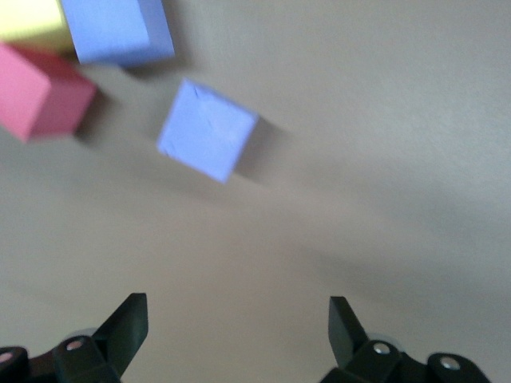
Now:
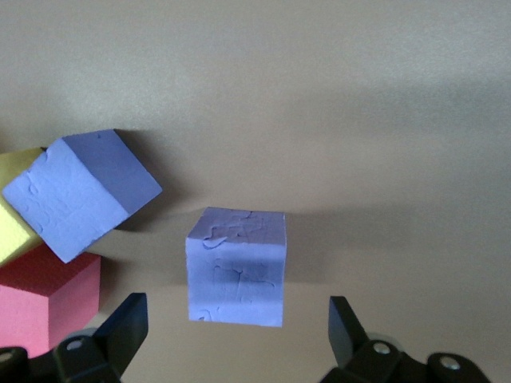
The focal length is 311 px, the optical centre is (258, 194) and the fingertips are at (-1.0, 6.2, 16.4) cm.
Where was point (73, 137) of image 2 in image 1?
out of view
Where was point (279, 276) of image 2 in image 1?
[238, 140]
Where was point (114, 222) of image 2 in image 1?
[134, 41]
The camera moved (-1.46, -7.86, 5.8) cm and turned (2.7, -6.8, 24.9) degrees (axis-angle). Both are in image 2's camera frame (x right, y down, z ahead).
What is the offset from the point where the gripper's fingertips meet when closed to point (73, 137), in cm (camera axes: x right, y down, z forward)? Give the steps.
In image 1: out of view, so can't triangulate
Depth by eye ≈ 18.7 cm
Right of the camera = (x − centre x) × depth ÷ focal length = (73 − 258) × 18.7 ÷ 311 = -11.1 cm
Down from the camera = (y − centre y) × depth ÷ focal length = (137 − 194) × 18.7 ÷ 311 = -3.4 cm
Offset = (right, down, depth) − fingertips = (-11.1, -3.4, 18.7) − (-1.0, 6.2, 16.4) = (-10.1, -9.6, 2.3) cm
Between the fingers? no
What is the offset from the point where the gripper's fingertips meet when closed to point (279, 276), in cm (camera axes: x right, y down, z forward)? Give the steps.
In image 1: (238, 140)
Lens distortion: small
With the camera's turn undone = (238, 140) rotated by (-2.7, 6.8, -24.9) degrees = (256, 160)
Disparity in y = 160 − 276 = -116 px
Pixels from centre = 160 − 194 = -34 px
Depth = (focal length × move down − pixels from centre × move ahead) ÷ disparity = (311 × (-7.86) − (-34) × 5.8) ÷ (-116) = (-2444.46 − (-197.2)) ÷ (-116) = -2247.26 ÷ (-116) = 19.4 cm
Right of the camera = (x − centre x) × depth ÷ focal length = (279 − 258) × 19.4 ÷ 311 = 1.3 cm
Down from the camera = (y − centre y) × depth ÷ focal length = (276 − 194) × 19.4 ÷ 311 = 5.1 cm
Offset = (right, down, depth) − fingertips = (1.3, 5.1, 19.4) − (-1.0, 6.2, 16.4) = (2.3, -1.1, 3.0) cm
Between the fingers? no
